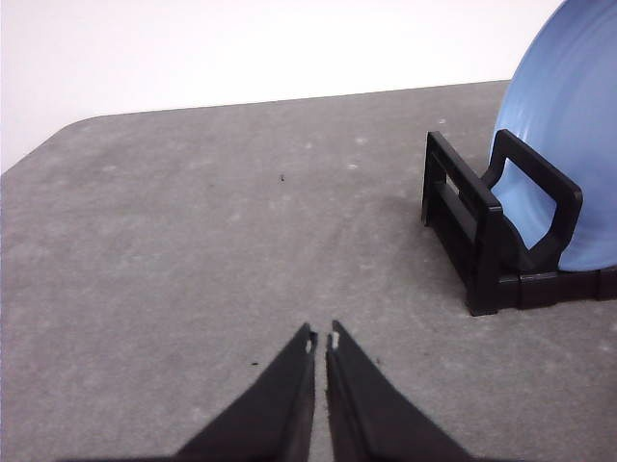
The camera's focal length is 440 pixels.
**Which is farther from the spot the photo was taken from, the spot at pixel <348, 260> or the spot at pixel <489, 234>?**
The spot at pixel <348, 260>

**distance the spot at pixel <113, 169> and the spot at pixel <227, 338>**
0.343 m

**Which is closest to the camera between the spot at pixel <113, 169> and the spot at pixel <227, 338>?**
The spot at pixel <227, 338>

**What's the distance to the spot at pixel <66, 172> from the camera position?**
0.539 m

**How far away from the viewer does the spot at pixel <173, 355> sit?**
0.276 m

